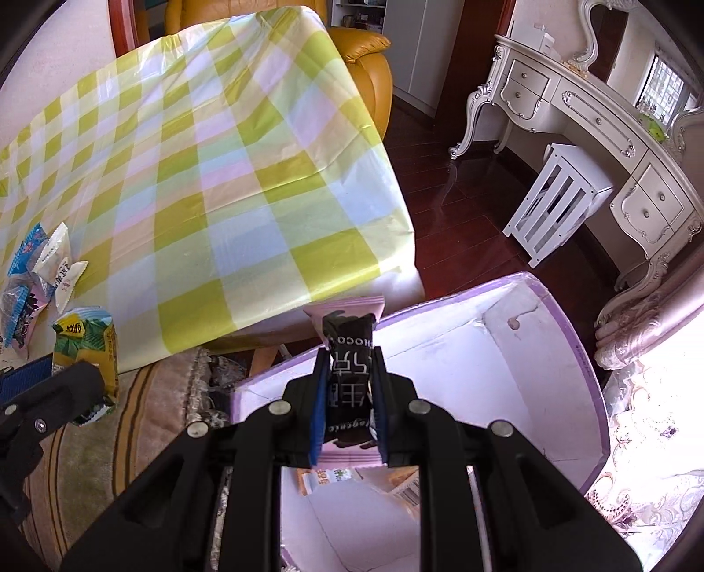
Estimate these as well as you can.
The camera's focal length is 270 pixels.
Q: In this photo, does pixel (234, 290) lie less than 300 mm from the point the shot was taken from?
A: Yes.
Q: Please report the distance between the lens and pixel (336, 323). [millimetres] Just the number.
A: 116
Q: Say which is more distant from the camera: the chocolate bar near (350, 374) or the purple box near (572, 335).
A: purple box
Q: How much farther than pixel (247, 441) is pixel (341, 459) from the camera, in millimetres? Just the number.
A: 33
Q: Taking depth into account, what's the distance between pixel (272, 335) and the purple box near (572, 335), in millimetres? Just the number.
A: 304
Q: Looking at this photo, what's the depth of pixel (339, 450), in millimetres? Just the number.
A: 96
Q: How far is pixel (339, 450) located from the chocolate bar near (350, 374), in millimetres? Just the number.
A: 32
